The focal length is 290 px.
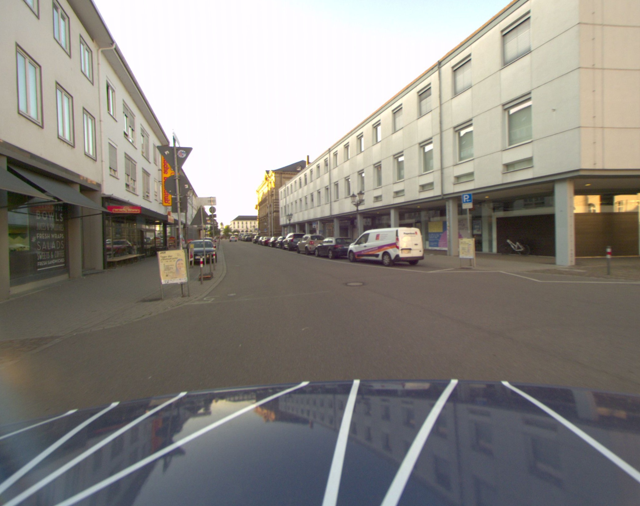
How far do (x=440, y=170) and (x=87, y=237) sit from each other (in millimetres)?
18411

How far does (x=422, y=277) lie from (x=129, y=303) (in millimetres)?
8831

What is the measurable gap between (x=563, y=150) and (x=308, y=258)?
14.9 meters

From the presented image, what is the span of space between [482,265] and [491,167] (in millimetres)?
4817

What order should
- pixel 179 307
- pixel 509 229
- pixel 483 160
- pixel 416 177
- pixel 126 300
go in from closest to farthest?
pixel 179 307 → pixel 126 300 → pixel 483 160 → pixel 509 229 → pixel 416 177

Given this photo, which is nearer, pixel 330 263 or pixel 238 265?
pixel 330 263

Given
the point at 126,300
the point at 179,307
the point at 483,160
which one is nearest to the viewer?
the point at 179,307

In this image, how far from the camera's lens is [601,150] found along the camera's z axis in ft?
29.8

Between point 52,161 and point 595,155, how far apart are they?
19282 mm

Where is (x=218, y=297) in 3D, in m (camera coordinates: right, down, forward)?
(-2.73, 1.21, 8.61)

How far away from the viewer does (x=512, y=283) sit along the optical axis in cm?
835

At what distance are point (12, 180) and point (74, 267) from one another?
527cm

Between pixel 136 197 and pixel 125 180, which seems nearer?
pixel 125 180

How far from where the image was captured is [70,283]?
12.4 m

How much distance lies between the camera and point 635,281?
7.75m

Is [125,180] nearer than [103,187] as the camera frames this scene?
No

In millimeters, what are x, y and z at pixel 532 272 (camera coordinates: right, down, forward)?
(8174, 781, 10115)

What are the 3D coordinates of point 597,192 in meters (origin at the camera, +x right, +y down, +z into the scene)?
(13.68, -2.95, 12.33)

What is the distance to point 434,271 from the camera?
11603 millimetres

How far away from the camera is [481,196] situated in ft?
48.5

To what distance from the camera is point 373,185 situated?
24.3m

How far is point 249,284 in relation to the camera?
10.4 meters

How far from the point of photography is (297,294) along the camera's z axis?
27.2ft
